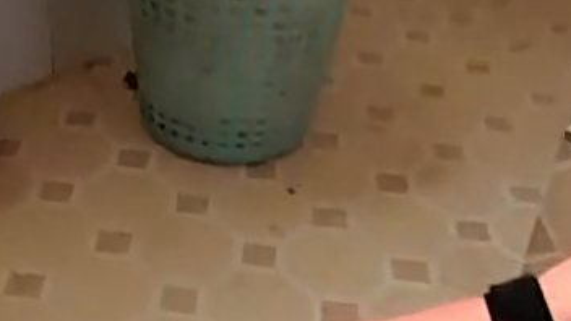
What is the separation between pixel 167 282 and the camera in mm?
846

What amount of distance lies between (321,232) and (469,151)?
0.23 metres

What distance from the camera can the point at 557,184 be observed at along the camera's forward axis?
790 mm

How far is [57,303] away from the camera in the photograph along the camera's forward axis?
807 millimetres

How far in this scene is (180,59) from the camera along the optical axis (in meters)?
0.93

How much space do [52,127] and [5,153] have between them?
0.07 m

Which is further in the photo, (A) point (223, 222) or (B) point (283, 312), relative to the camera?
(A) point (223, 222)

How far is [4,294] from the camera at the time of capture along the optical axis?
0.81 m

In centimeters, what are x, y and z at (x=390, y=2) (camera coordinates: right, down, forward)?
(14.3, -21.9, 132.8)

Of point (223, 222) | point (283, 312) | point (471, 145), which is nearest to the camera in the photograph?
point (283, 312)

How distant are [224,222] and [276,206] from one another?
0.06 metres

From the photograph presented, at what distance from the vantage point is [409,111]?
1.13 m

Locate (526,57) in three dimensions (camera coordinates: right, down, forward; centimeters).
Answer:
(30.7, -13.4, 126.2)

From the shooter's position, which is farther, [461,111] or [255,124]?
[461,111]

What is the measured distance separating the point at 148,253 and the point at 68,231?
3.20 inches

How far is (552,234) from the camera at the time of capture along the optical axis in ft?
2.67

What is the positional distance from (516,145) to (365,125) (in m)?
0.17

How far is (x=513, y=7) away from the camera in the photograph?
4.498 feet

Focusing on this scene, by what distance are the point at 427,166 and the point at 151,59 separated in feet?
1.04

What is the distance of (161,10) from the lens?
89.8cm

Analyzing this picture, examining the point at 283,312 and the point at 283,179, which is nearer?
the point at 283,312

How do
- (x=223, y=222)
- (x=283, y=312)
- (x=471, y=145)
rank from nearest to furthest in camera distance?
(x=283, y=312), (x=223, y=222), (x=471, y=145)

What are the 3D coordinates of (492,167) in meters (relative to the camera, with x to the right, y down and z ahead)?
(0.219, 0.007, 1.054)
